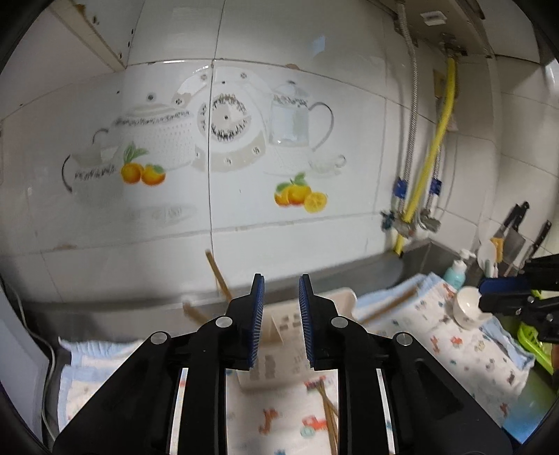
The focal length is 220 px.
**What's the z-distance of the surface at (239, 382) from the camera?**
The camera is 10.3 in from the surface at (239, 382).

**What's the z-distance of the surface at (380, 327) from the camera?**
The camera is 16.0 in from the surface at (380, 327).

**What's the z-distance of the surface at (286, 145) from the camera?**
The camera is 12.0 in from the surface at (286, 145).

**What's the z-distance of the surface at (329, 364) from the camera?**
The camera is 2.5 in from the surface at (329, 364).

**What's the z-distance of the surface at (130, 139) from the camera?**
The camera is 8.3 in from the surface at (130, 139).

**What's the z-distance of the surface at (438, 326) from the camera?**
The camera is 15.0 in from the surface at (438, 326).

